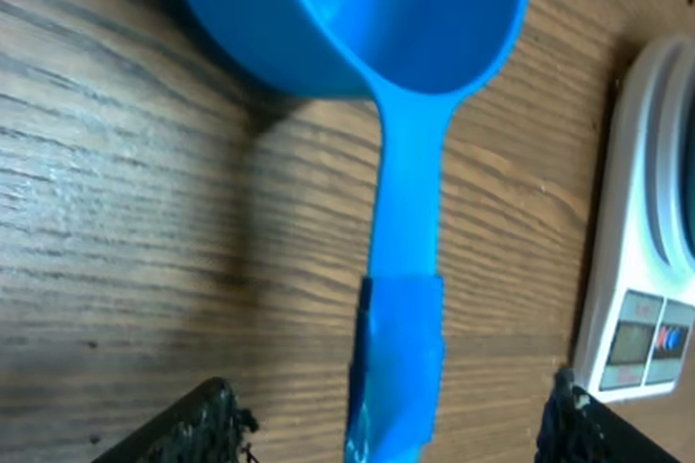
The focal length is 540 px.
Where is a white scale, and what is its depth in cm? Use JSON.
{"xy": [647, 271], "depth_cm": 29.6}
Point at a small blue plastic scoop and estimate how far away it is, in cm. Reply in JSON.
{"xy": [359, 7], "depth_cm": 15.8}
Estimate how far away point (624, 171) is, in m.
0.28
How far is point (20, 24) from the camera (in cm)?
10.0
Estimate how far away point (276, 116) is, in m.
0.14
